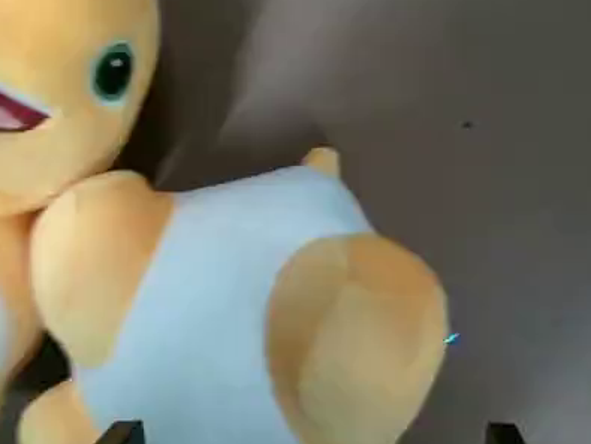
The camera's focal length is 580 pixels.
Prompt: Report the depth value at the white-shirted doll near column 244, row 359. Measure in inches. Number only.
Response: 7.4

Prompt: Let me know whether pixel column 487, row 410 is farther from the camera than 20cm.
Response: yep

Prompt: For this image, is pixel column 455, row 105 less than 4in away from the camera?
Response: nope

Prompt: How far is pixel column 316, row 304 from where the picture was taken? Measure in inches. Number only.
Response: 6.6

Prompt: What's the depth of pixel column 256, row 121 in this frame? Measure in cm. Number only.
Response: 27.5

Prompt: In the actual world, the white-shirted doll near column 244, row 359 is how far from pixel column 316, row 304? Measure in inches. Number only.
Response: 1.4

